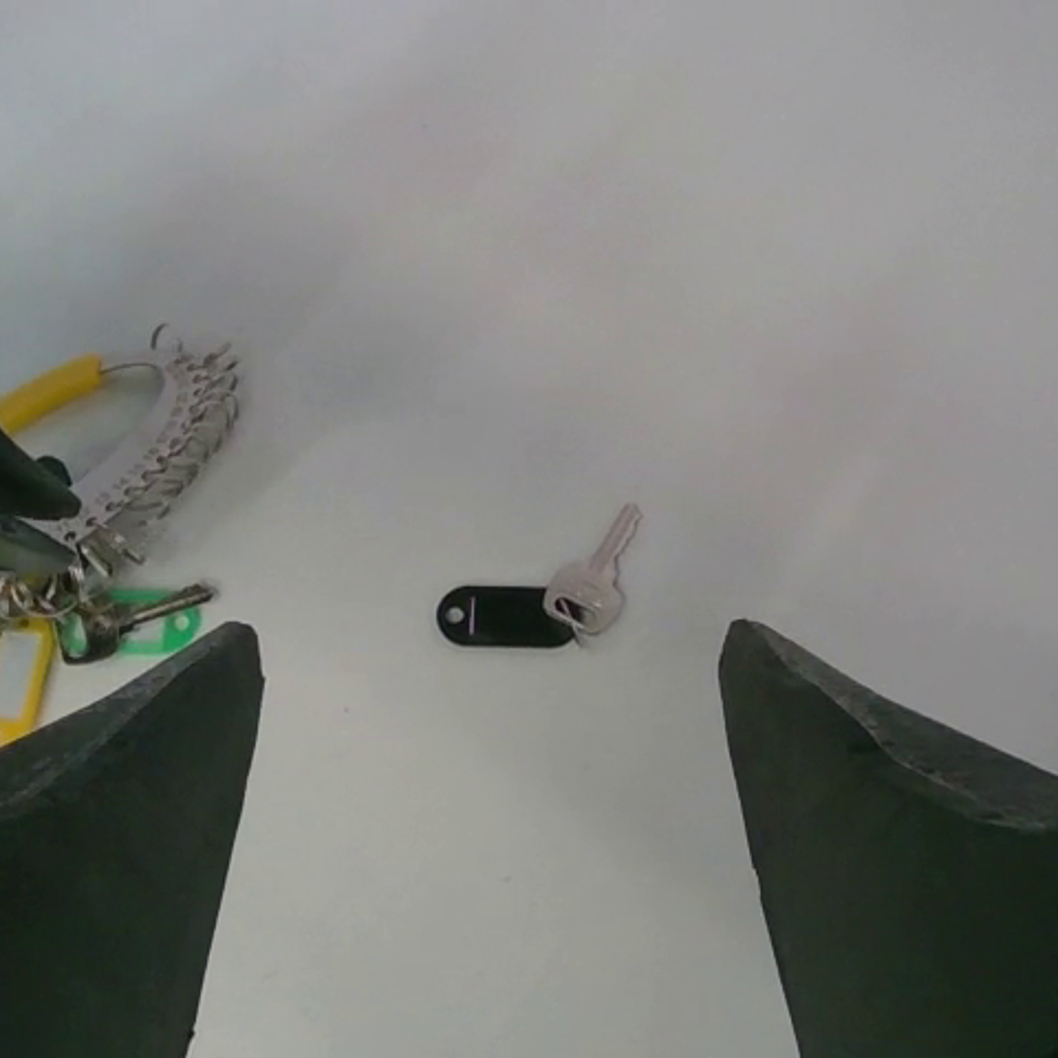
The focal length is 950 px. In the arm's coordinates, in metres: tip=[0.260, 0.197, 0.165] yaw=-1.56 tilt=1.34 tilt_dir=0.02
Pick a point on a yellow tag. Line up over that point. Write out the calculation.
Yellow tag: at (14, 666)
Going straight down, the gripper lands at: (509, 809)
Gap right in the picture: about -0.167 m
Gap up in the picture: about 0.047 m
Picture right, in the arm's axes = (cos(yaw), sin(yaw)) = (cos(-1.56), sin(-1.56)) = (0.011, -1.000)
Picture up, in the arm's axes = (-sin(yaw), cos(yaw)) = (1.000, 0.011)
Move = gap right * picture right + gap up * picture up = -0.167 * (0.011, -1.000) + 0.047 * (1.000, 0.011) = (0.045, 0.168) m
New position = tip + move = (0.260, 0.197) + (0.045, 0.168) = (0.305, 0.365) m
Distance to move = sqrt(0.045^2 + 0.168^2) = 0.174 m
Lined up before the move (within 0.02 m)? 0.174 >= 0.02, so no
